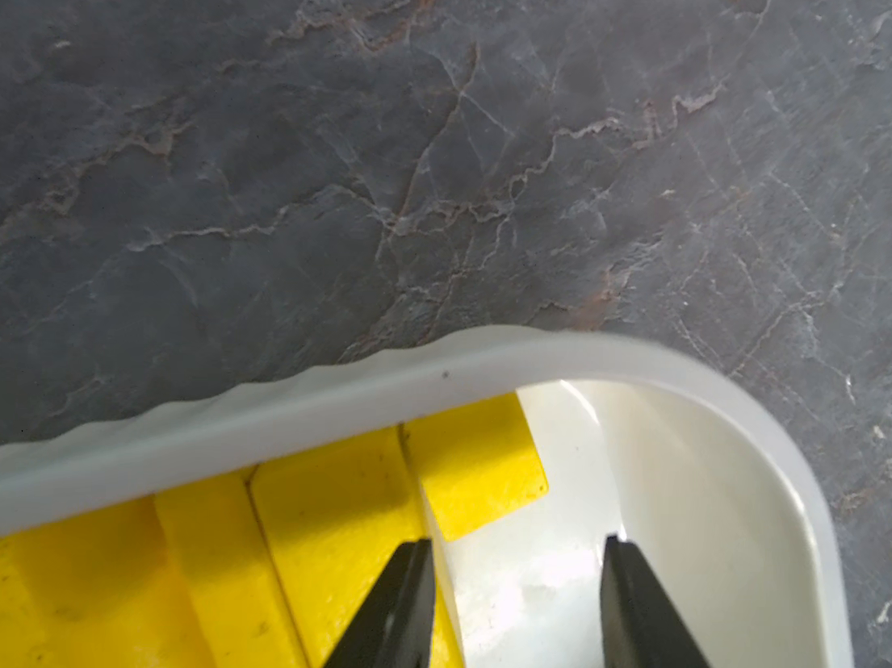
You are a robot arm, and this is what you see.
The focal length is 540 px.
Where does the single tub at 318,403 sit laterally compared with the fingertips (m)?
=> Maybe 0.025 m to the left.
